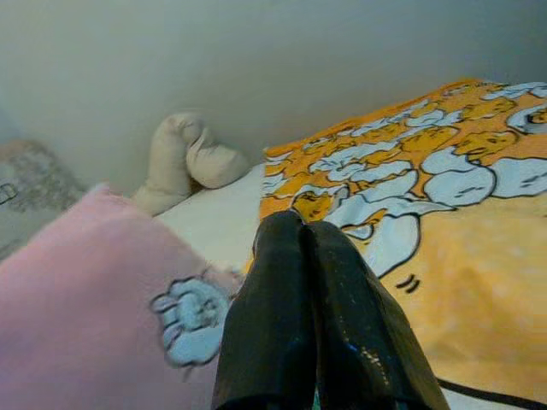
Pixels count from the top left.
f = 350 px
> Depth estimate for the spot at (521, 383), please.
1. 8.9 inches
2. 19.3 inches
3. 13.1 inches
1. 8.9 inches
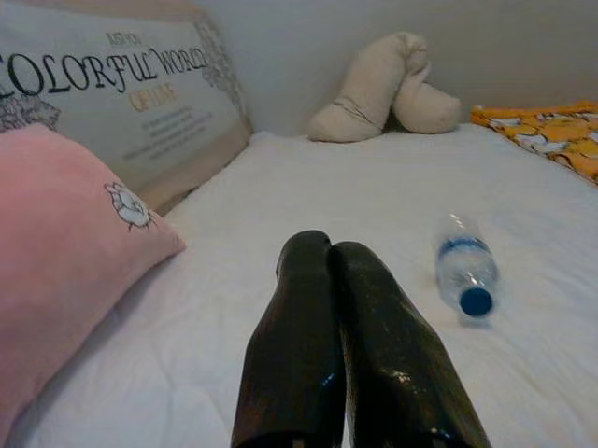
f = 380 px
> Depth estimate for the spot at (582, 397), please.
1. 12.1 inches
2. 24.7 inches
1. 12.1 inches
